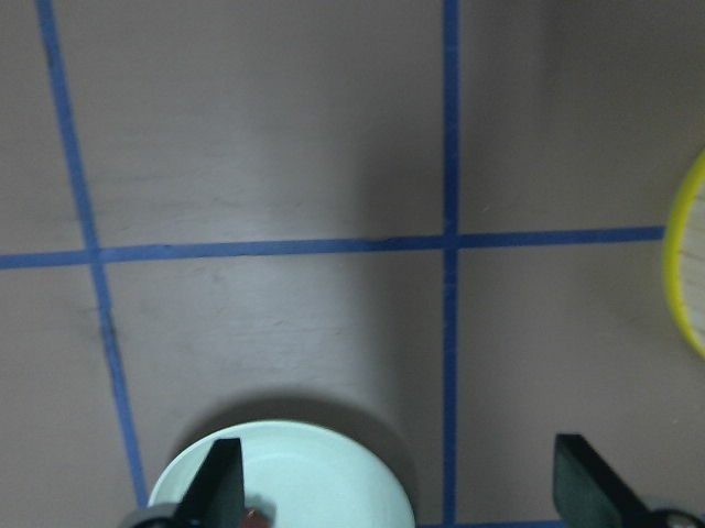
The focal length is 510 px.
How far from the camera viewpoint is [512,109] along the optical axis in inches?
12.54

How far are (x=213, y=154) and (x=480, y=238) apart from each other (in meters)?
0.18

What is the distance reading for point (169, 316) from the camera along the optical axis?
0.33m

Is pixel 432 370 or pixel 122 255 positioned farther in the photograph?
pixel 432 370

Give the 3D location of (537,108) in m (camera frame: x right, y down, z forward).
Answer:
(0.114, -0.099, 0.320)

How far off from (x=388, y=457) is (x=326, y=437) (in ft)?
0.16

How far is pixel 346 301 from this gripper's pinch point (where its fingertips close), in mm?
183

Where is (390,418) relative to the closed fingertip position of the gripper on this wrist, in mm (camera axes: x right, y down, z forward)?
(12, 51, 202)

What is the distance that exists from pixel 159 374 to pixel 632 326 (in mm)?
326

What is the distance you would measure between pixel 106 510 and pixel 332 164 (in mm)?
293

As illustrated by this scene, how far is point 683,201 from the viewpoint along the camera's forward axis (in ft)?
1.08

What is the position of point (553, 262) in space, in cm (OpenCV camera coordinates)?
(13.3, -0.3, 34.3)

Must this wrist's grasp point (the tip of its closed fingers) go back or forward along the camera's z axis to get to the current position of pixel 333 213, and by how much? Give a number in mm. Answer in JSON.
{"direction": "forward", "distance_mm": 165}

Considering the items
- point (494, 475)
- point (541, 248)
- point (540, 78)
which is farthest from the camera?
point (494, 475)

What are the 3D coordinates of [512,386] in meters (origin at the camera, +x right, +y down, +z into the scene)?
(0.112, 0.086, 0.363)

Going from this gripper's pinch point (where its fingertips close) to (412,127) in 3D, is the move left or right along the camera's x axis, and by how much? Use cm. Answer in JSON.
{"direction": "right", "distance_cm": 2.3}

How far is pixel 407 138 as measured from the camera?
318 mm

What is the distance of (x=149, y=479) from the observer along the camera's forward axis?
36.0 centimetres

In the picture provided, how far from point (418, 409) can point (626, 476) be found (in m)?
0.17

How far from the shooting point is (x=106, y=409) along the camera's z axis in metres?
0.34

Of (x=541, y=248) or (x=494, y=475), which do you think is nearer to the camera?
(x=541, y=248)

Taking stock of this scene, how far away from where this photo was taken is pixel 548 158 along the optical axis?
32.7 centimetres

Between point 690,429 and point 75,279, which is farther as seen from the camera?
point 690,429

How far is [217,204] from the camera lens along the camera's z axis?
0.32 meters

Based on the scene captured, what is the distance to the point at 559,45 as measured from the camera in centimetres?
31.2

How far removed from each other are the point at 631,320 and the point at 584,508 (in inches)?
10.50

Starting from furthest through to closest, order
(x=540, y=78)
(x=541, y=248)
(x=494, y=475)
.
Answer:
(x=494, y=475) > (x=541, y=248) > (x=540, y=78)
